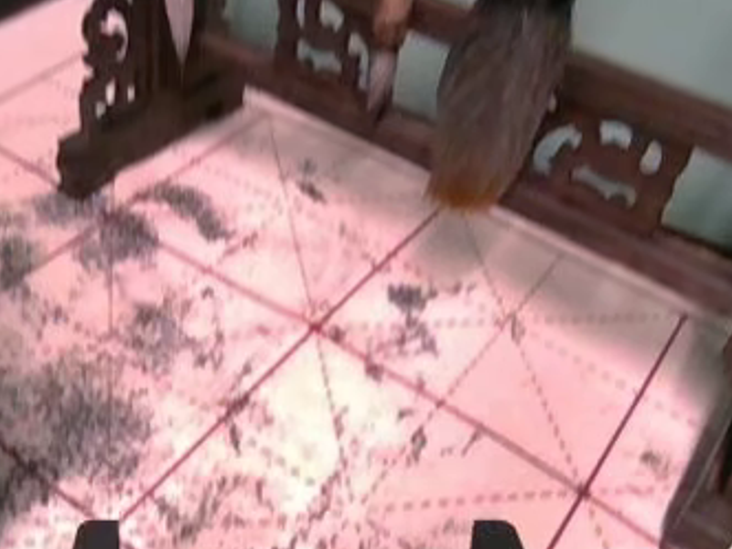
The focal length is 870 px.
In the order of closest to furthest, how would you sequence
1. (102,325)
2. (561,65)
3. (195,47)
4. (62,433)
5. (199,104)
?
(561,65) → (62,433) → (102,325) → (195,47) → (199,104)

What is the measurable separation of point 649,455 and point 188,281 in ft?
0.53

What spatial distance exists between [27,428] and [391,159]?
19.2 cm

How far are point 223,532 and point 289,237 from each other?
128mm

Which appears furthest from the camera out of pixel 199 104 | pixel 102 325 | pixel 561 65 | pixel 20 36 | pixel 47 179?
pixel 20 36

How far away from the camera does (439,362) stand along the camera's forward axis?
296 mm

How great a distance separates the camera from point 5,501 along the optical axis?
0.23 m

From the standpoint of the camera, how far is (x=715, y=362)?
0.32 m

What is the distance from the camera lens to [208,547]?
23.5cm

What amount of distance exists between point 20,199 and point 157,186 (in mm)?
54

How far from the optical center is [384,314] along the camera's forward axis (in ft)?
1.01

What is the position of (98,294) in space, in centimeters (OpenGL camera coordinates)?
(-9.4, -0.7, -29.8)

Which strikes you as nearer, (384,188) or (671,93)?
(671,93)

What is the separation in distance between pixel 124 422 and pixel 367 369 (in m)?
0.08

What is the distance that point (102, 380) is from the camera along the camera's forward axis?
27.0cm

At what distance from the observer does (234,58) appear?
31.4 cm

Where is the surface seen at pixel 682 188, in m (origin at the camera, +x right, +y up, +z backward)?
(0.124, 0.034, -0.362)

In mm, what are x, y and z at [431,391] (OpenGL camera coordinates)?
(20, -38, -286)

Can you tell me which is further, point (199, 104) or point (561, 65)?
point (199, 104)

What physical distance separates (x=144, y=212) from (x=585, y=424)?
0.18 metres

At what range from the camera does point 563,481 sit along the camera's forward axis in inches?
10.56

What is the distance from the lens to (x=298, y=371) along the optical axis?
28.4 cm

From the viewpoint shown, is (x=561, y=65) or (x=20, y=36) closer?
(x=561, y=65)
